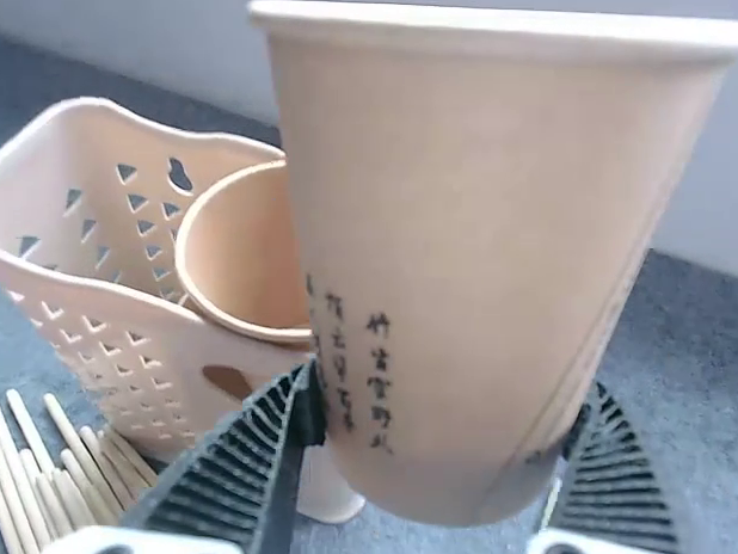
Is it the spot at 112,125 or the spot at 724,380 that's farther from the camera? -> The spot at 724,380.
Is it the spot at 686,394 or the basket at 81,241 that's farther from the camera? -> The spot at 686,394.
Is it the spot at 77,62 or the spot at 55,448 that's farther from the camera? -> The spot at 77,62.
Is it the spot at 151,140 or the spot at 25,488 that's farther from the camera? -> The spot at 25,488.
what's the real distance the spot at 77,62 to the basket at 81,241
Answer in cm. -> Approximately 36.0 cm.
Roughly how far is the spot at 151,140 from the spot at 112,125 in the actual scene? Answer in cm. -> approx 1.5 cm
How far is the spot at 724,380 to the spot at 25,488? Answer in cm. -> Just about 40.3 cm.
